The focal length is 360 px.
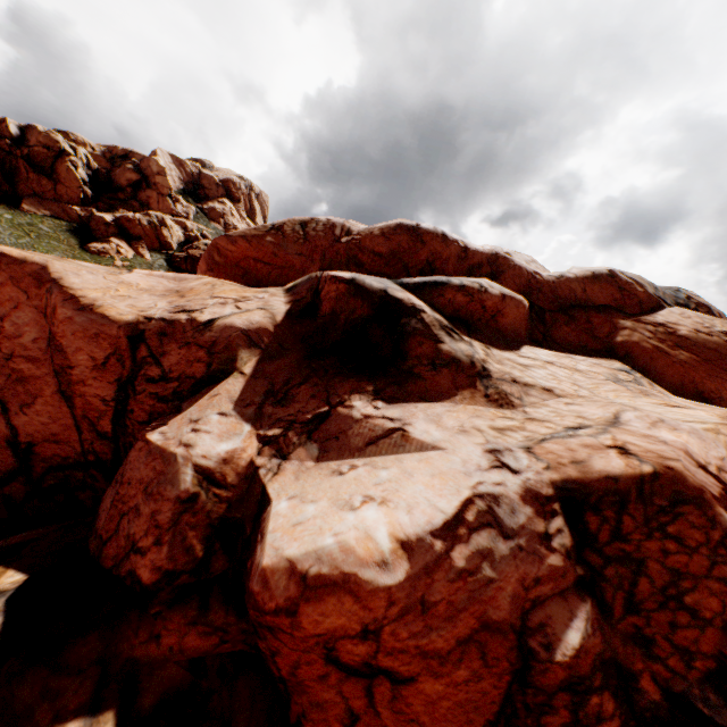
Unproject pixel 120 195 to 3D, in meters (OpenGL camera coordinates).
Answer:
(-41.26, 28.51, -61.84)

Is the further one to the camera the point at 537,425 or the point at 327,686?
the point at 537,425

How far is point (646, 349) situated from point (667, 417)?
388 inches

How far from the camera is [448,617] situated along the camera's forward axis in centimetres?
691

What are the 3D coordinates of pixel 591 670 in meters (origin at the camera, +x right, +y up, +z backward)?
(4.16, -5.61, -6.64)

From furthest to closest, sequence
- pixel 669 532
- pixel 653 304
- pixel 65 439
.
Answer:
pixel 653 304 > pixel 65 439 > pixel 669 532

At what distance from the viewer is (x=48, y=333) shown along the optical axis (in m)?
14.9

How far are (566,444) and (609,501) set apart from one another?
6.25 ft

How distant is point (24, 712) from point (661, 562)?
43.5 feet

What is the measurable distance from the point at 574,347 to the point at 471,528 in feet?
50.3

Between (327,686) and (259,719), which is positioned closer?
(327,686)

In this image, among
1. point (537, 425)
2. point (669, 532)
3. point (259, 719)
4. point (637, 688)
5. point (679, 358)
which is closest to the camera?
point (637, 688)

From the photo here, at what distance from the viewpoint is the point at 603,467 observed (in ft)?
29.2

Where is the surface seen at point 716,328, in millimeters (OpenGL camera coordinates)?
(19512, 1917, -20109)

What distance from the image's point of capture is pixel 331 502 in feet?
29.4

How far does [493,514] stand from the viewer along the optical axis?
26.2ft

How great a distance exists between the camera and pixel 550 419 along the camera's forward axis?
1149 centimetres

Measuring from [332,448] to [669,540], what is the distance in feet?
28.0

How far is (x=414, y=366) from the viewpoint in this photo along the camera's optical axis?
1440cm

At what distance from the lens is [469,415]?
12.2m

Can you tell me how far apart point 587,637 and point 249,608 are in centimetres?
656

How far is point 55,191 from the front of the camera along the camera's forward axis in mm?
52281

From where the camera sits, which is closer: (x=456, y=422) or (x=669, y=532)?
(x=669, y=532)
